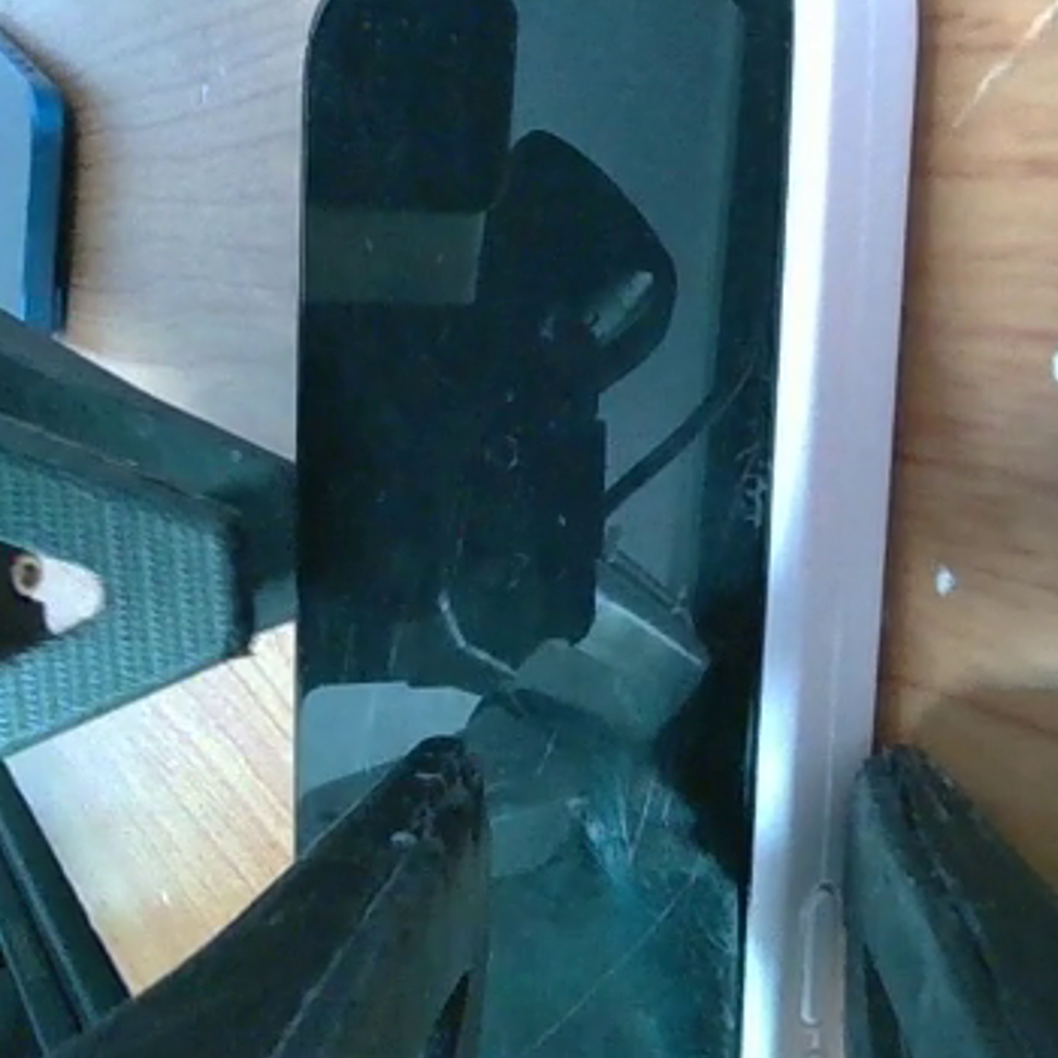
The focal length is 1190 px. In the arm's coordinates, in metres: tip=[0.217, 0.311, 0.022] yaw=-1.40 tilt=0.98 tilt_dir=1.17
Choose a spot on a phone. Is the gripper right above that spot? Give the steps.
Phone: pixel (612, 107)
Spot straight below the gripper: (694, 785)
Gap right in the image ~ -0.006 m
Gap up in the image ~ 0.057 m
Image right, in the arm's axes = (cos(yaw), sin(yaw)) = (cos(-1.40), sin(-1.40)) = (0.170, -0.985)
Image up, in the arm's axes = (-sin(yaw), cos(yaw)) = (0.985, 0.170)
Move = gap right * image right + gap up * image up = -0.006 * (0.170, -0.985) + 0.057 * (0.985, 0.170) = (0.055, 0.016) m
New position = tip + move = (0.217, 0.311) + (0.055, 0.016) = (0.272, 0.327) m
Length of the move = sqrt(0.055**2 + 0.016**2) = 0.057 m
Lined up (within 0.02 m)? 0.057 >= 0.02, so no
